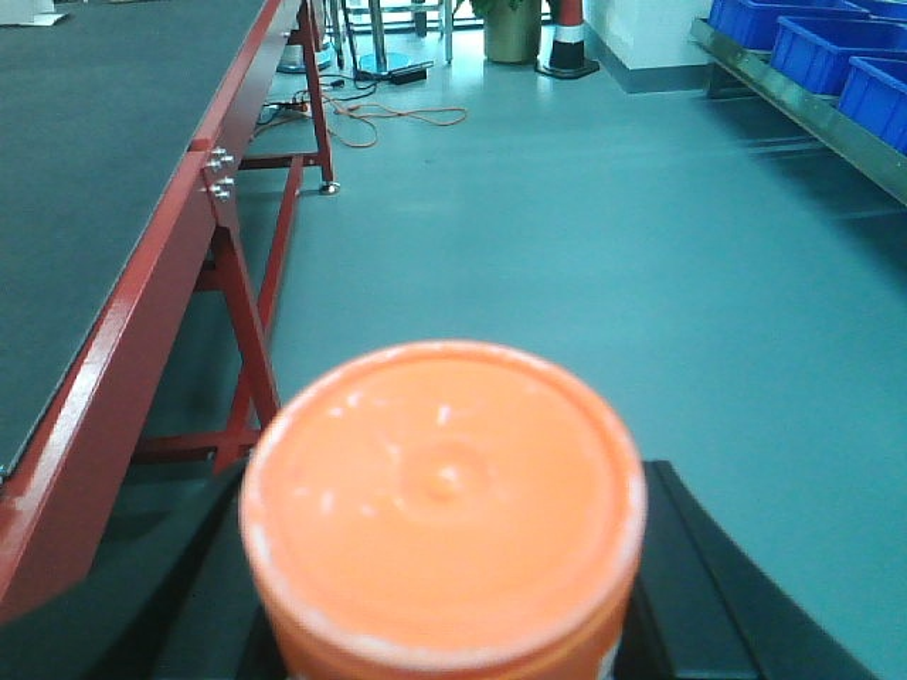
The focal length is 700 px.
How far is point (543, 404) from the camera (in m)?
0.097
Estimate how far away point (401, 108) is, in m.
2.839
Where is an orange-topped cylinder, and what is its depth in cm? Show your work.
Position in the image: (442, 482)
Endpoints: (240, 510), (645, 510)
Size in the image = 645 - 240 = 405 px
True size ≈ 5.0 cm
Depth = focal length · true size / size in the image = 700 · 5.0 / 405 = 8.6 cm
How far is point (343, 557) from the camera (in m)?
0.083
